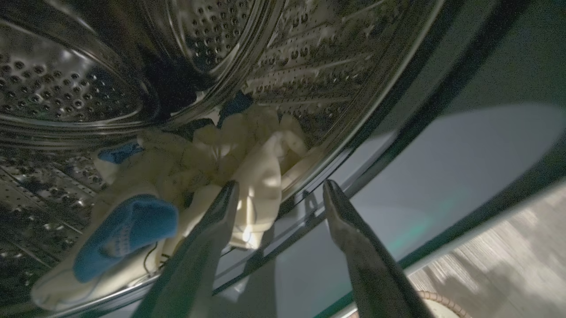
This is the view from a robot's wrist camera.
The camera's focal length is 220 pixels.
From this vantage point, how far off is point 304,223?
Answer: 16.3 centimeters.
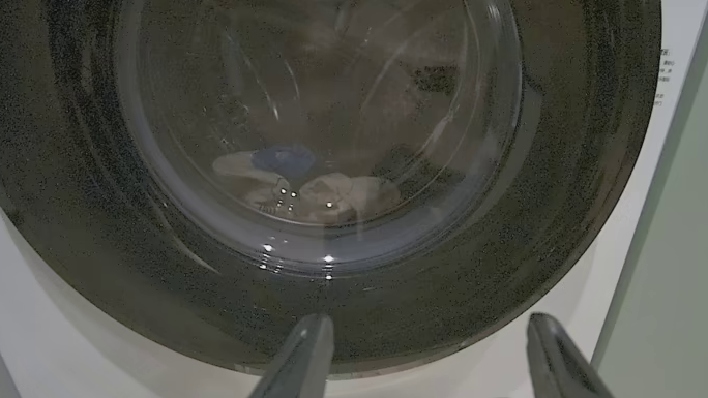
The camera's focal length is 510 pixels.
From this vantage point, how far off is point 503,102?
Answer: 40.3 centimeters.
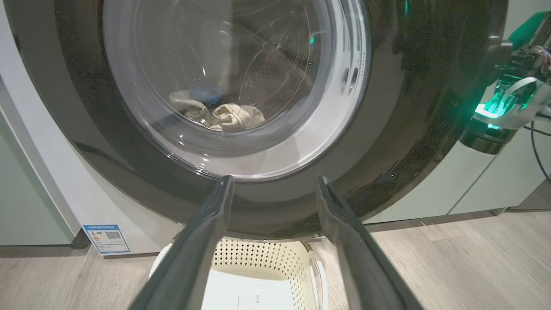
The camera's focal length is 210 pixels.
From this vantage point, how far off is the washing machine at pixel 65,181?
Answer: 35.3 centimeters.
